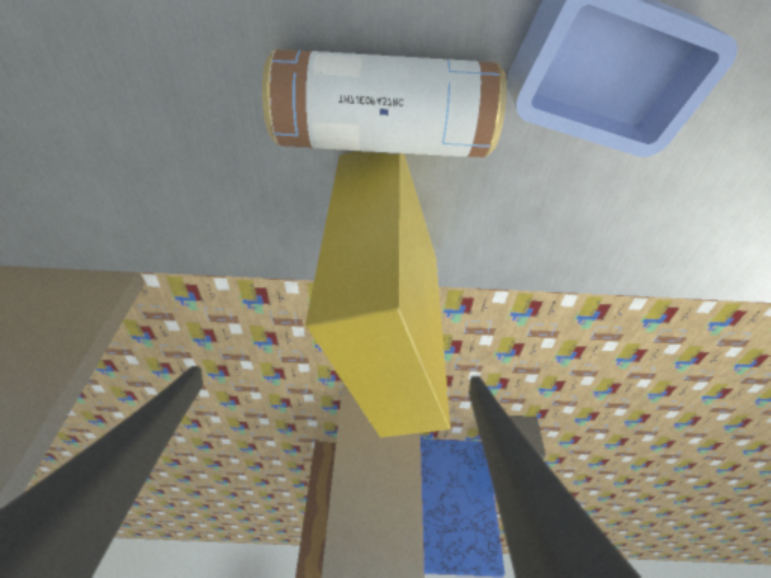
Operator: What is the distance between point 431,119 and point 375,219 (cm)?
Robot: 6.2 centimetres
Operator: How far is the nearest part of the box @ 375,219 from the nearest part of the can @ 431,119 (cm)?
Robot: 0.6 centimetres
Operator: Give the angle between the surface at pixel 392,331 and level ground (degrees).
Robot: 0 deg
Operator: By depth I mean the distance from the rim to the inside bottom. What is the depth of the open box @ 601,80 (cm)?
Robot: 2.6 centimetres
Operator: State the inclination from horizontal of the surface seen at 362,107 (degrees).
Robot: 19 deg
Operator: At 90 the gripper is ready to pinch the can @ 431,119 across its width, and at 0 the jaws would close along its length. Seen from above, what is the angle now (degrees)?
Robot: 1 deg
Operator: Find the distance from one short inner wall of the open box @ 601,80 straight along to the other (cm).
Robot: 8.4 centimetres
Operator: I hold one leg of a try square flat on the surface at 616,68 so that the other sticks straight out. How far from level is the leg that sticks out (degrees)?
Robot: 90 deg
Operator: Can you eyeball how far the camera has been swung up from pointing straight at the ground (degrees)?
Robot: 45 deg
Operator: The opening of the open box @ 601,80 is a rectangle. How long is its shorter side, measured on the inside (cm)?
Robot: 5.4 centimetres
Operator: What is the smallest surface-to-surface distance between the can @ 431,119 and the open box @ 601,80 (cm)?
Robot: 0.8 centimetres
